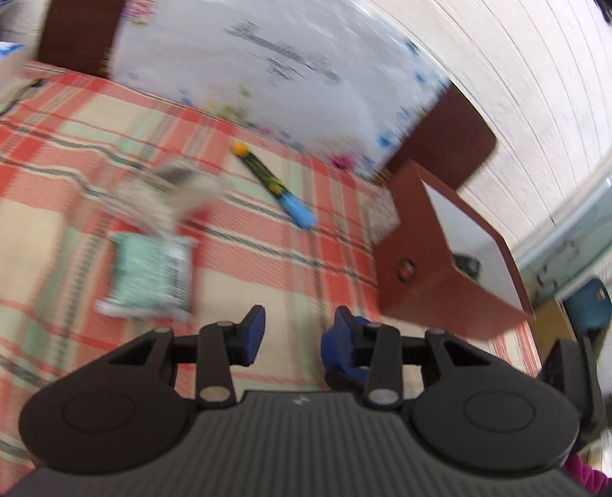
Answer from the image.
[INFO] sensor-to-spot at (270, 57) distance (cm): 31.6
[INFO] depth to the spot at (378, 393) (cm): 6.0
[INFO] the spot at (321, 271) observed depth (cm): 28.0
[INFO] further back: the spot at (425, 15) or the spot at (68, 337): spot at (425, 15)
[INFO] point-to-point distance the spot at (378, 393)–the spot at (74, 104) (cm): 37.7
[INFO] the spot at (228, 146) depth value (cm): 32.2
